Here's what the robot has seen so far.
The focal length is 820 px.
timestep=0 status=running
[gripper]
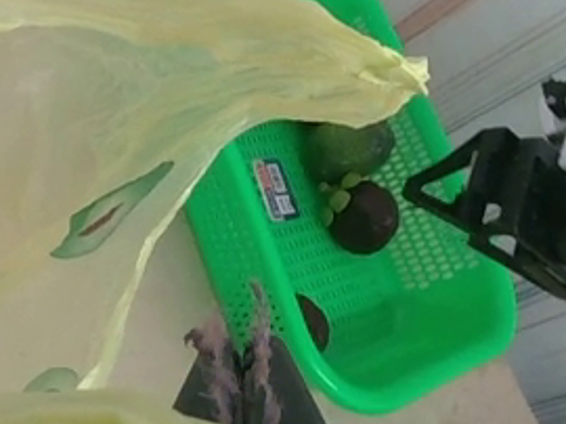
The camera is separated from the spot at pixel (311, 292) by 67 cm.
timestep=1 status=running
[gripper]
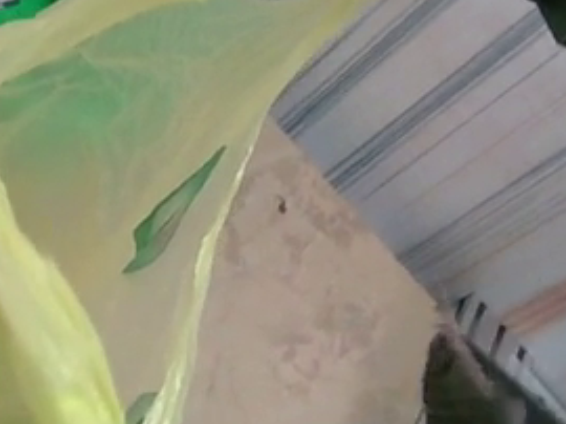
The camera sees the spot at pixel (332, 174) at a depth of 87 cm.
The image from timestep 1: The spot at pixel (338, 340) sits 70 cm from the camera.
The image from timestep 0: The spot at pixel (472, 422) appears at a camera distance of 76 cm.
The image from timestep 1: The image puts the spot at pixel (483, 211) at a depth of 82 cm.
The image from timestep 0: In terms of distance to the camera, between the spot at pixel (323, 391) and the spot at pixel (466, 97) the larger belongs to the spot at pixel (466, 97).
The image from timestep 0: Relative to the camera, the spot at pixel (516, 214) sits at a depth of 49 cm.
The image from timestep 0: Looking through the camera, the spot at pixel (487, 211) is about 52 cm away.
